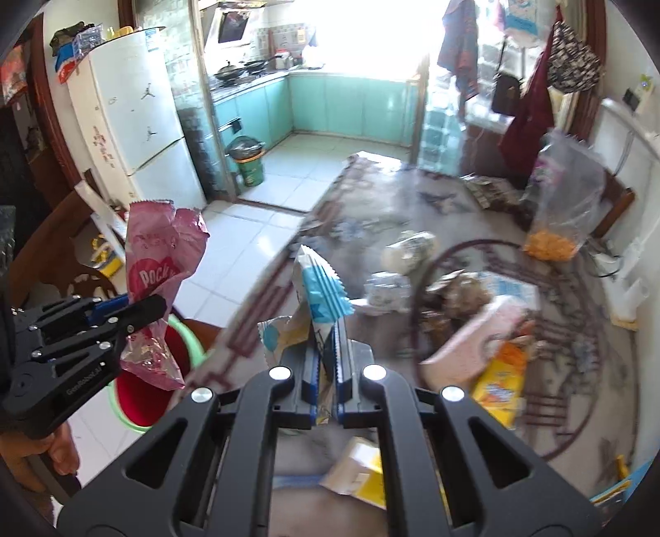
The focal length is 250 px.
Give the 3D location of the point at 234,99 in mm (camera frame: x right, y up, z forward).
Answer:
(-763, 1301, 1671)

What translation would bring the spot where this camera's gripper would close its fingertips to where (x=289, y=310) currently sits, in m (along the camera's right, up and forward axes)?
(-0.058, -0.038, 0.235)

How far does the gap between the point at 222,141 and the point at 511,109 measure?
1.661 m

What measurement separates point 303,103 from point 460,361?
2841 mm

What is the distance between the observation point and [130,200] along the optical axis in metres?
1.257

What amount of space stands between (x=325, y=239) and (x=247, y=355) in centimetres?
24.2

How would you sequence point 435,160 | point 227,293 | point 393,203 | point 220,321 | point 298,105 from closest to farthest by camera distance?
point 393,203, point 435,160, point 220,321, point 227,293, point 298,105

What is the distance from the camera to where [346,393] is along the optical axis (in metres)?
0.074

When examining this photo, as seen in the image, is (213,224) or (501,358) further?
(213,224)

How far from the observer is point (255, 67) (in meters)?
1.906

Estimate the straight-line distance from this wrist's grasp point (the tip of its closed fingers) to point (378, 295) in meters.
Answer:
0.202

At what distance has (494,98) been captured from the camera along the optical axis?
68.1cm

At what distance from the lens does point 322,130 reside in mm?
2584

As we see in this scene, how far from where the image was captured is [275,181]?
198.5 cm

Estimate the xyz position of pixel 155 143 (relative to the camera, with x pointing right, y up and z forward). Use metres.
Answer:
(-1.050, 0.699, 1.162)

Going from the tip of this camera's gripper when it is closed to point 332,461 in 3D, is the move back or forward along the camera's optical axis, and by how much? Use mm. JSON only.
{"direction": "forward", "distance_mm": 94}

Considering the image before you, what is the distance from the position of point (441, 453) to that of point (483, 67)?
3.772 feet

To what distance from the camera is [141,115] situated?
3.200 feet

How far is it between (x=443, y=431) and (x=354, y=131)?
2.787 meters

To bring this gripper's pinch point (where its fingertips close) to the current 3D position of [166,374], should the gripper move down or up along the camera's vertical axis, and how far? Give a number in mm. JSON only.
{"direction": "down", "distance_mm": 59}

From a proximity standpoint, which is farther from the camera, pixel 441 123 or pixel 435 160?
pixel 435 160

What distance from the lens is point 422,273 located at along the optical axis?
1.310 feet

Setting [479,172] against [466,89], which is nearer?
[466,89]

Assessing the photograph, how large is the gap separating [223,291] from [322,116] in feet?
7.004

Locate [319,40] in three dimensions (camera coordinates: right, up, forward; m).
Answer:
(-0.101, 2.522, 2.126)

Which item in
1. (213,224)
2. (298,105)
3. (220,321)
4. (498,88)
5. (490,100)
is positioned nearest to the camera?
(498,88)

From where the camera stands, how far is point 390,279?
32.8cm
